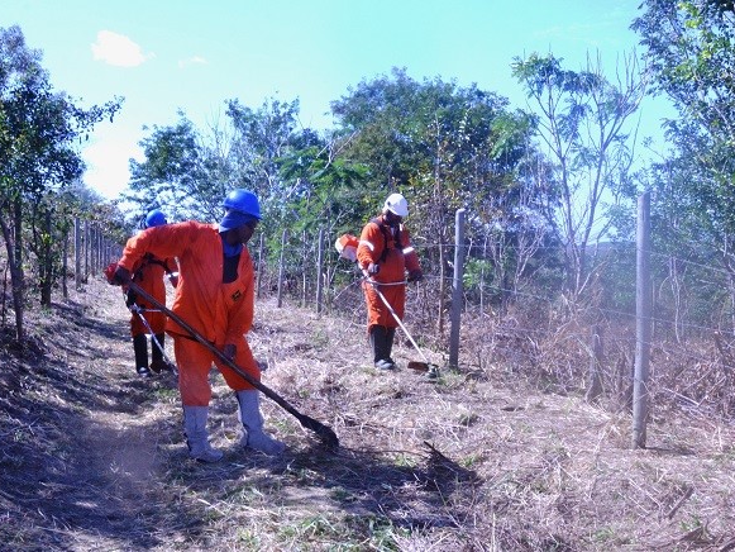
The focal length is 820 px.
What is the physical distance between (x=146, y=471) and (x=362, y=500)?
1573mm

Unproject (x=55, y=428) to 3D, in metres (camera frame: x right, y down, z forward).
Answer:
(-2.33, 1.14, 6.10)

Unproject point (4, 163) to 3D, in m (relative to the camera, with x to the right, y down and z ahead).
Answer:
(-3.90, -1.20, 8.78)

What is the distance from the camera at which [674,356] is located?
5773mm

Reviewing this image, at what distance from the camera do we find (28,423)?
19.6 ft

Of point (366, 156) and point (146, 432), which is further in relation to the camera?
point (366, 156)

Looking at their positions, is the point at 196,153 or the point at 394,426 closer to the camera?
the point at 394,426

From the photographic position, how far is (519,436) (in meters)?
5.36

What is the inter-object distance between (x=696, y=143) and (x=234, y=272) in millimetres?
9733

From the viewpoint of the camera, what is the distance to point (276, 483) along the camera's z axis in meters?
4.62

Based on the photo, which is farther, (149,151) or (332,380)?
(149,151)

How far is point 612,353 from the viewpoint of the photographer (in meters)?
6.39

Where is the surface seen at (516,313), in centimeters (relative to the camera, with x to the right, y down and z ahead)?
(145, 36, 790)

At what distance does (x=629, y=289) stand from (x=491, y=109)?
39.8 ft

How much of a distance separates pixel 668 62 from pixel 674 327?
6.09 metres

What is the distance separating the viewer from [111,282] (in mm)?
5096

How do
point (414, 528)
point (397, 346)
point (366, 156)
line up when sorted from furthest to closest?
point (366, 156), point (397, 346), point (414, 528)

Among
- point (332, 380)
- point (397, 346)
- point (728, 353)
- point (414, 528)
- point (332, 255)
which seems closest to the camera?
point (414, 528)

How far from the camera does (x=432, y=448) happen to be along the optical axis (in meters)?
4.98

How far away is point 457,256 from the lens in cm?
762

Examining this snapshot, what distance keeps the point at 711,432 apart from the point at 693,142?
337 inches

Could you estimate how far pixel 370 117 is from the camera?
79.9ft

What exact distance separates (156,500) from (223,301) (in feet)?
4.17
